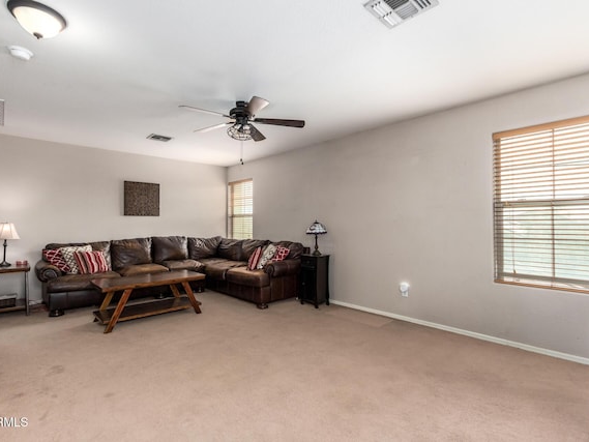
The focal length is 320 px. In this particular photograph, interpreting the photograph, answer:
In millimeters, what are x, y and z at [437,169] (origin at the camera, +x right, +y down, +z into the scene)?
(1651, -600, 3787)

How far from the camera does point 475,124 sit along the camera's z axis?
348 centimetres

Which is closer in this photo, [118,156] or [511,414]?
[511,414]

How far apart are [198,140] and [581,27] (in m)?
4.31

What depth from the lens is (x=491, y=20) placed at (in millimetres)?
2111

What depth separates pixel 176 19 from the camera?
6.64ft

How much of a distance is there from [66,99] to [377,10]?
3.14 meters

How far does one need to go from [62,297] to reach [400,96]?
15.5 feet

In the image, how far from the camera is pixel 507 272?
334 centimetres

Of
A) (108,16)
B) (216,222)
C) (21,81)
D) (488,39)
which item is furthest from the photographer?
(216,222)

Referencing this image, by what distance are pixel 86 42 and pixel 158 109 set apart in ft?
4.33

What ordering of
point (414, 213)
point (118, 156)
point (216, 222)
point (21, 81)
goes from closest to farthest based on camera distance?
point (21, 81) → point (414, 213) → point (118, 156) → point (216, 222)

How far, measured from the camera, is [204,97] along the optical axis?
325 centimetres

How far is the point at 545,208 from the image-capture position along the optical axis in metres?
3.13

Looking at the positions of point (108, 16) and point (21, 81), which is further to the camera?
point (21, 81)

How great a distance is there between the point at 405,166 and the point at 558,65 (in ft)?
5.54

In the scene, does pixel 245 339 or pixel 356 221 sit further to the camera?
pixel 356 221

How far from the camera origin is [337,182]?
489cm

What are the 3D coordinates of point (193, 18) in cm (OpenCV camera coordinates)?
(-64, -128, 202)

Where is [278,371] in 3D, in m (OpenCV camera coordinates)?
(-0.13, 1.22, 2.63)

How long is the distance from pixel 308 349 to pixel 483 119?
9.69 ft

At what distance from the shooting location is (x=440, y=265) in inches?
148

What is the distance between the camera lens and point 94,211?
535cm
